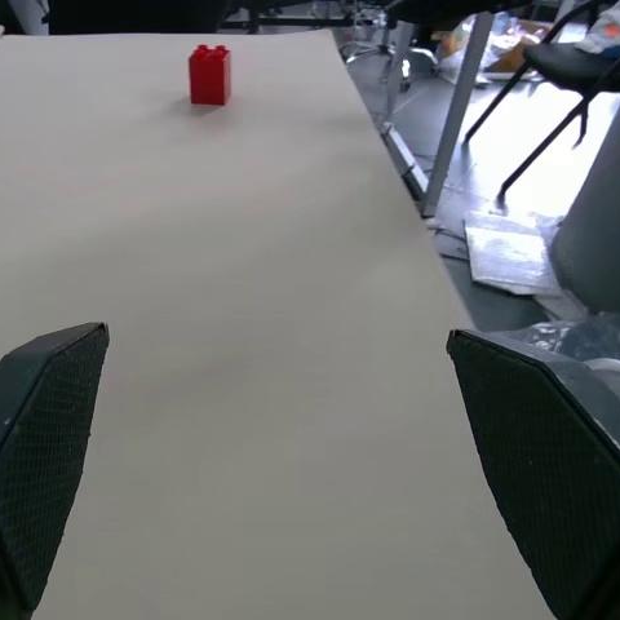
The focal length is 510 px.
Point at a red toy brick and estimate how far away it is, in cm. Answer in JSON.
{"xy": [211, 72], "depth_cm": 46.2}
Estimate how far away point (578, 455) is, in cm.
6.5
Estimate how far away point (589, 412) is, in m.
0.07
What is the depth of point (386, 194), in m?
0.36
